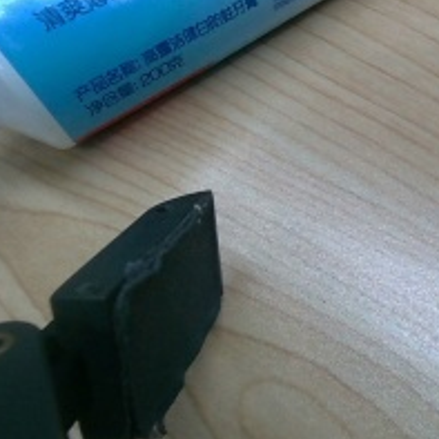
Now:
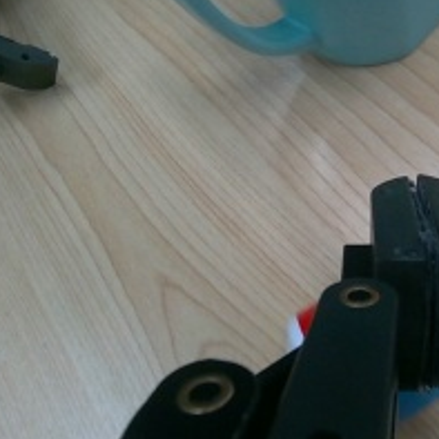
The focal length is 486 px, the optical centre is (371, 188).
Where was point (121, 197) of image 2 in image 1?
out of view
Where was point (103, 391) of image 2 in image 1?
out of view
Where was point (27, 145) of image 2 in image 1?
out of view
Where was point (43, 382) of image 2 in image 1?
out of view
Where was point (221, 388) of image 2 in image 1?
on the gripper
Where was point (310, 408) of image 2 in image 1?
on the gripper
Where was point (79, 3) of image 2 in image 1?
out of view
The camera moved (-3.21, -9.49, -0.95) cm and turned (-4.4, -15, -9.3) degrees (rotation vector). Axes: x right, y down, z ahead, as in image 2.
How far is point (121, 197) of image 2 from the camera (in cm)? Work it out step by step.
Same point in image 1: out of view, so can't triangulate
Depth by eye ≈ 19.0 cm
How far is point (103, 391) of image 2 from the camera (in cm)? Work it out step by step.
Same point in image 1: out of view, so can't triangulate
Depth by eye ≈ 15.8 cm
